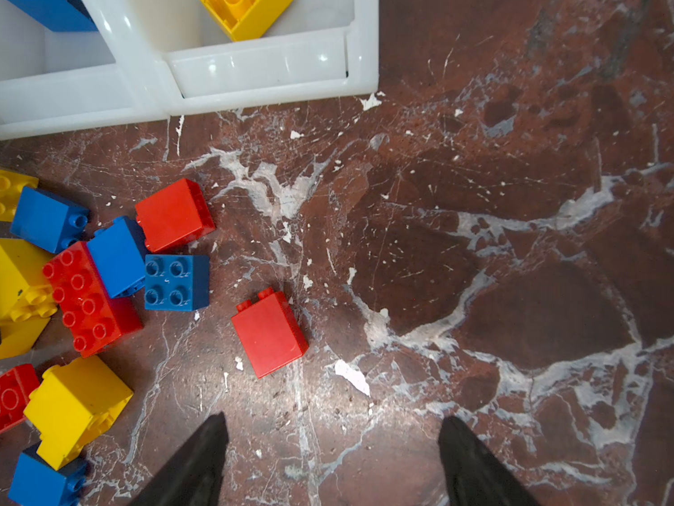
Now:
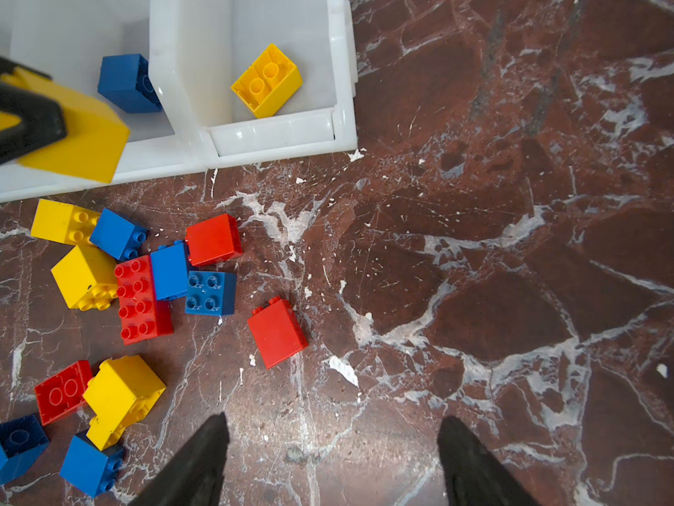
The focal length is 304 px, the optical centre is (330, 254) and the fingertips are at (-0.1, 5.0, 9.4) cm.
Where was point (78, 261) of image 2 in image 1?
[0, 258]
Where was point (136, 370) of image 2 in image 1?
[91, 379]
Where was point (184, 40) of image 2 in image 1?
out of view
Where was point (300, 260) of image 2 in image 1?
[297, 241]
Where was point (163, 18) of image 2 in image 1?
out of view
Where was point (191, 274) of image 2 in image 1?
[148, 260]
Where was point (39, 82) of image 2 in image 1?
out of view
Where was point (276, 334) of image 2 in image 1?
[267, 336]
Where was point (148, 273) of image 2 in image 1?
[88, 265]
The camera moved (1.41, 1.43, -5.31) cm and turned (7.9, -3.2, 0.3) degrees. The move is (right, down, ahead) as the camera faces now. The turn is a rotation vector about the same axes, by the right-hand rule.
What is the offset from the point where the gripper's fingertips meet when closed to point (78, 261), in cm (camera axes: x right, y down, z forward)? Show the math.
Same point in image 1: (0, 258)
Lens distortion: small
With the camera's turn undone = (0, 258) rotated by (-7.9, 3.2, -0.3) degrees = (32, 300)
Shift in x = 32 - 78 = -46 px
Pixels from centre = 32 - 330 = -298 px
Depth = (focal length × move right - pixels from centre × move ahead) / shift = (304 × 1.41 - (-298) × (-5.31)) / (-46) = (428.64 - 1582.38) / (-46) = -1153.74 / (-46) = 25.1 cm
Right of the camera = (x - centre x) × depth / focal length = (78 - 330) × 25.1 / 304 = -20.8 cm
Down from the camera = (y - centre y) × depth / focal length = (261 - 254) × 25.1 / 304 = 0.6 cm
From the fingertips = (right, down, depth) - fingertips = (-20.8, 0.6, 25.1) - (-0.1, 5.0, 9.4) = (-20.7, -4.4, 15.7) cm
Between the fingers? no
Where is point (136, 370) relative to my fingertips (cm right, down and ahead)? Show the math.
Same point in image 1: (91, 379)
Lens distortion: small
With the camera's turn undone = (91, 379) rotated by (-7.9, 3.2, -0.3) degrees = (103, 426)
Shift in y = 426 - 370 = 56 px
Pixels from centre = 426 - 254 = 172 px
Depth = (focal length × move down - pixels from centre × move ahead) / shift = (304 × 1.43 - 172 × (-5.31)) / 56 = (434.72 - (-913.32)) / 56 = 1348.04 / 56 = 24.1 cm
Right of the camera ≈ -15.4 cm
Down from the camera ≈ 8.6 cm
From the fingertips = (right, down, depth) - fingertips = (-15.4, 8.6, 24.1) - (-0.1, 5.0, 9.4) = (-15.3, 3.6, 14.7) cm
Between the fingers? no
